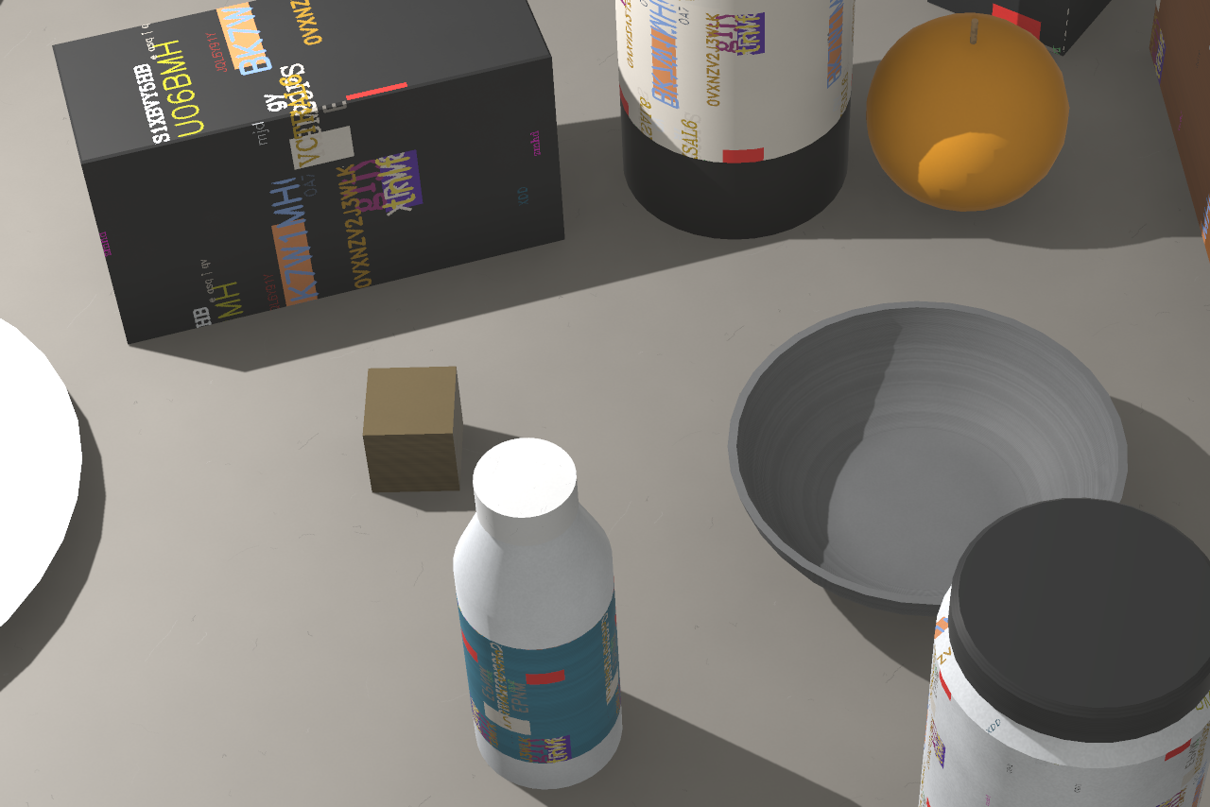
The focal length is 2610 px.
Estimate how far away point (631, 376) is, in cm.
94.9
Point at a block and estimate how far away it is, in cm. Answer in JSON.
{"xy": [413, 429], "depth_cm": 89.5}
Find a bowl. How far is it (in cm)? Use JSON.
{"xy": [913, 444], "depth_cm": 91.7}
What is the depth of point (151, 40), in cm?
94.0
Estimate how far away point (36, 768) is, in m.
0.85
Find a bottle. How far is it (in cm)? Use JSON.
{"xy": [538, 620], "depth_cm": 76.7}
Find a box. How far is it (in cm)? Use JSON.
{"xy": [310, 150], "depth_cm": 92.5}
